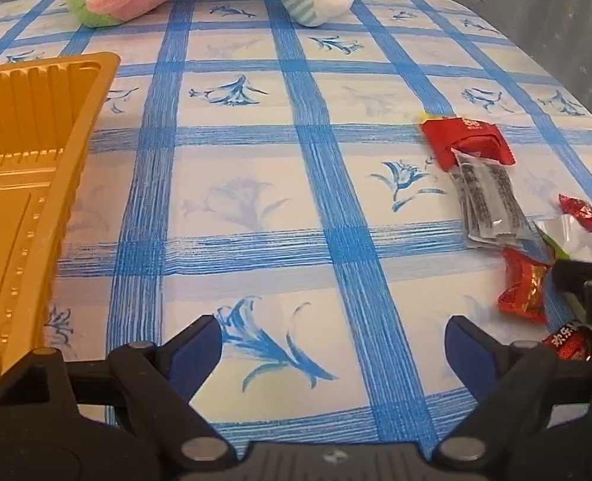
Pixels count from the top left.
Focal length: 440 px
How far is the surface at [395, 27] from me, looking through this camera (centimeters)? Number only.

49.5

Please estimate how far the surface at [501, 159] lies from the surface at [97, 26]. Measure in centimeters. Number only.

45.1

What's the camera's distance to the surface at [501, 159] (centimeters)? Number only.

30.5

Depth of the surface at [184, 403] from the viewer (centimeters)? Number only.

7.5

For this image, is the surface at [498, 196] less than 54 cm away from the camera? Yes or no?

Yes.

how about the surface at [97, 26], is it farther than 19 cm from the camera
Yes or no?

Yes.

